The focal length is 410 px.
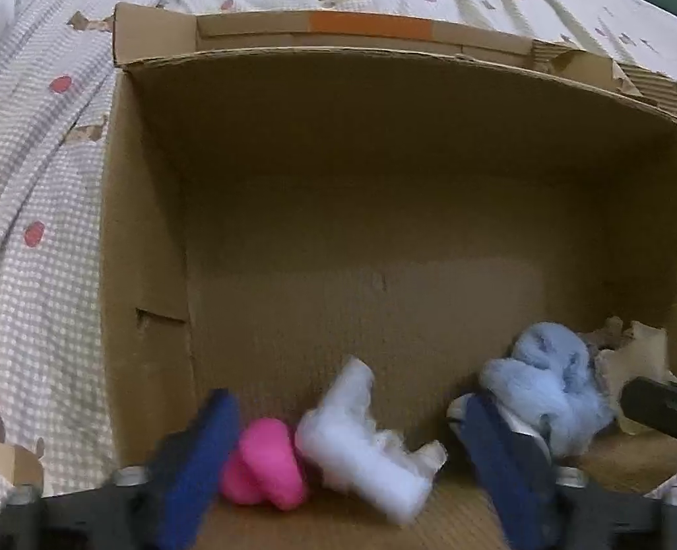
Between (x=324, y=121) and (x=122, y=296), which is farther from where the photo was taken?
(x=324, y=121)

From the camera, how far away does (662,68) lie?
1.813 feet

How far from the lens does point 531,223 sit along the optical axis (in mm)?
244

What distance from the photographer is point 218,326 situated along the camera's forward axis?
20.7 centimetres

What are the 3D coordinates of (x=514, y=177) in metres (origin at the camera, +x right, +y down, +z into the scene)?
(0.115, -0.065, 0.245)

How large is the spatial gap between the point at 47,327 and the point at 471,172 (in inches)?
11.47

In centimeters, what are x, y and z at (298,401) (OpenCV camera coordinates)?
(-2.1, 6.5, 20.3)

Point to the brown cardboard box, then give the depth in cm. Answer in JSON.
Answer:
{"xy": [144, 260], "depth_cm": 14.1}

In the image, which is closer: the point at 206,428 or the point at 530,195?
the point at 206,428

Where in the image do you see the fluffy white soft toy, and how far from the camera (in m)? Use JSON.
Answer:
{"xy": [368, 454], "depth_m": 0.161}

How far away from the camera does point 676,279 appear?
0.597 ft

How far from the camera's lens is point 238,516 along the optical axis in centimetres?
16.2

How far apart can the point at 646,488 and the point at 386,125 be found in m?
0.211

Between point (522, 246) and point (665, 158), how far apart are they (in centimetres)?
11.3

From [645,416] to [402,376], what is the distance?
12.8cm

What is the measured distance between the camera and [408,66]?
0.135m

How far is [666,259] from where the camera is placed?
0.619 feet

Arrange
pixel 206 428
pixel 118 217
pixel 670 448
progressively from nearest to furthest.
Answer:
pixel 206 428 < pixel 118 217 < pixel 670 448

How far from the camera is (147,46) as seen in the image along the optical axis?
0.143 meters
